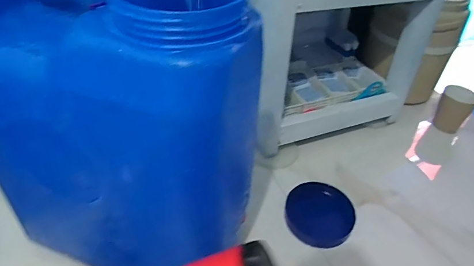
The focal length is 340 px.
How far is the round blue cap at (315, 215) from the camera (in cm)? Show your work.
Edge pixels: (284, 215), (355, 215)
Physical size ≈ 12.5 cm
Size in the image = 355 - 284 = 71 px
Depth = focal length * physical size / size in the image = 340 * 12.5 / 71 = 59.9 cm
